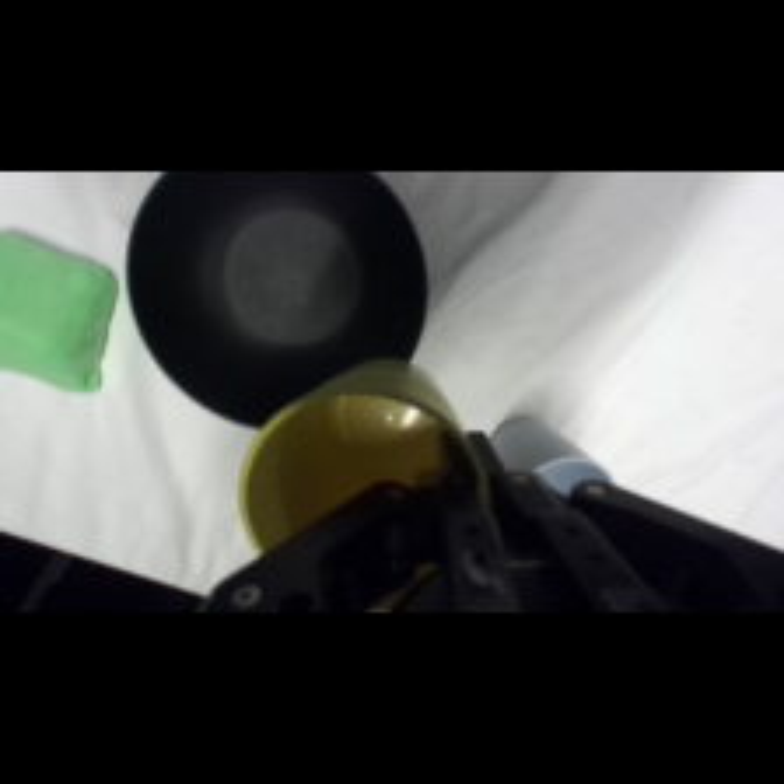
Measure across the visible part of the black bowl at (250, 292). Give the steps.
Real size ~ 17.6 cm
Edge pixels: (134, 299), (425, 299)
Size in the image = 425 - 134 = 291 px
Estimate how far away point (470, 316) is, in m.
0.328
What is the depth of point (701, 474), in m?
0.409
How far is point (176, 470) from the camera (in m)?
0.360
